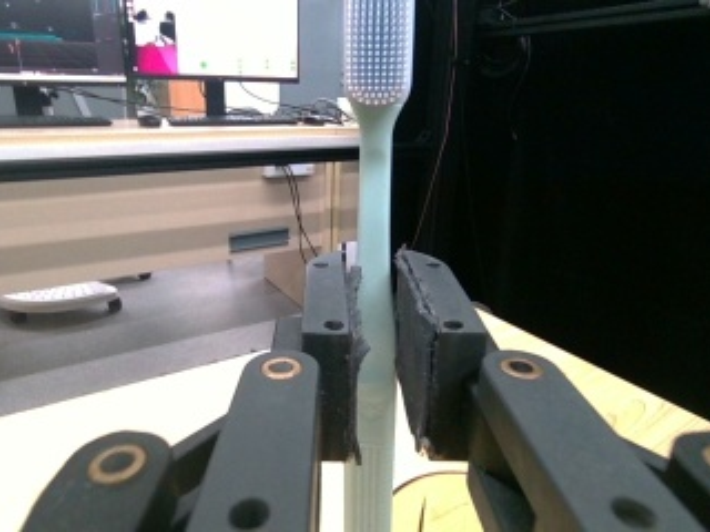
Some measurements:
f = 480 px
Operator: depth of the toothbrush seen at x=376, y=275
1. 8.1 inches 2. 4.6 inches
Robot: 2
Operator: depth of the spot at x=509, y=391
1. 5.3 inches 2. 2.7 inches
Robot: 2
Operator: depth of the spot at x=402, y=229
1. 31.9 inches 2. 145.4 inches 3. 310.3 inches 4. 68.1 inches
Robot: 4
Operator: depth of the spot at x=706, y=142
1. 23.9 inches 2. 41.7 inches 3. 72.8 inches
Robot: 2
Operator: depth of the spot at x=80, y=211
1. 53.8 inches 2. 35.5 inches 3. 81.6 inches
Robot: 1
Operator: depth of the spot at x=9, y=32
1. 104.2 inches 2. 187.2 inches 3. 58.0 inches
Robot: 3
